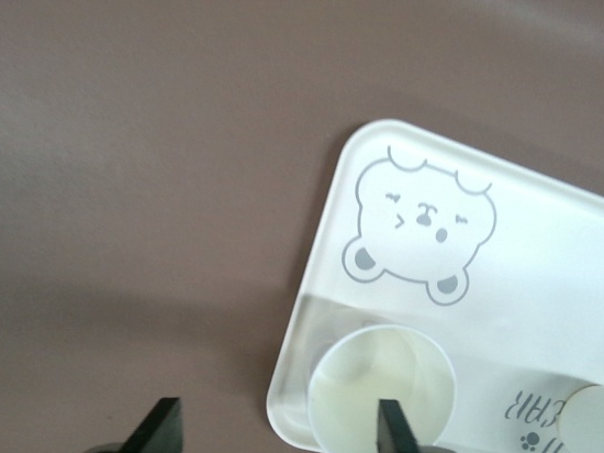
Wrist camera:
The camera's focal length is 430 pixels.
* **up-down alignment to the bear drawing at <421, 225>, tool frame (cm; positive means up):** 8.0
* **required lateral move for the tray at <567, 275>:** right
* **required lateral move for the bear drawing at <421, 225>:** right
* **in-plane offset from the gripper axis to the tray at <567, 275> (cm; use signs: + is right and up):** (20.1, 4.4)
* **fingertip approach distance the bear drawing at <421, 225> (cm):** 12.9
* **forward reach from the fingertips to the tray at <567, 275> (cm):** 14.9
